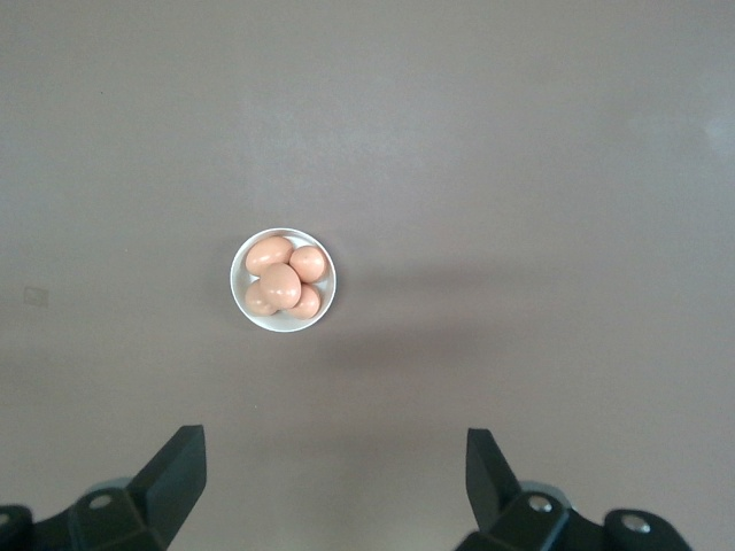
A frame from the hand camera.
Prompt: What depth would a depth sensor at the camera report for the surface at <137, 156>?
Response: 519 mm

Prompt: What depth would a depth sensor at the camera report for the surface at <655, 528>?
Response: 93 mm

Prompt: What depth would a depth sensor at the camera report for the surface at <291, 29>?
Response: 497 mm

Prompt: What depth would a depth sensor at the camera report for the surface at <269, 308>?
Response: 505 mm

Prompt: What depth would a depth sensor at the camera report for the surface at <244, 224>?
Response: 534 mm

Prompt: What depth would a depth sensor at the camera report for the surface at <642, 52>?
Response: 506 mm

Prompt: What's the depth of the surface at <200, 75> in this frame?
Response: 504 mm

